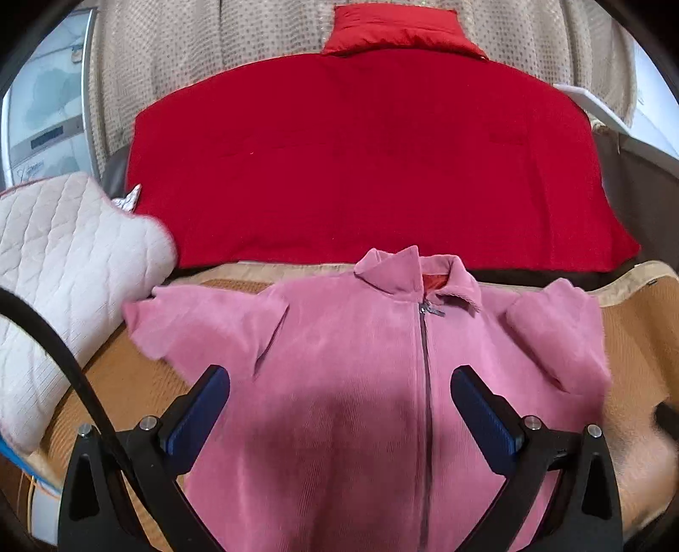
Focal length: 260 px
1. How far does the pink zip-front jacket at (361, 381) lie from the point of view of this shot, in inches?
Its depth is about 9.6 in.
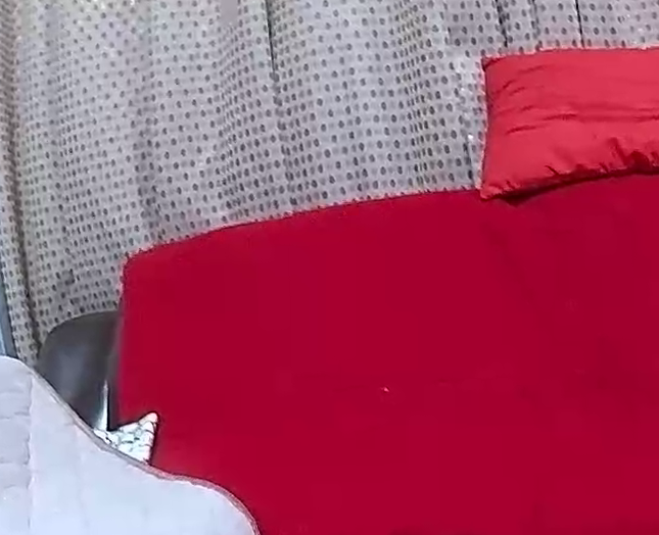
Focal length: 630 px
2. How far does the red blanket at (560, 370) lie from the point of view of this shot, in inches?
Its depth is about 29.3 in.
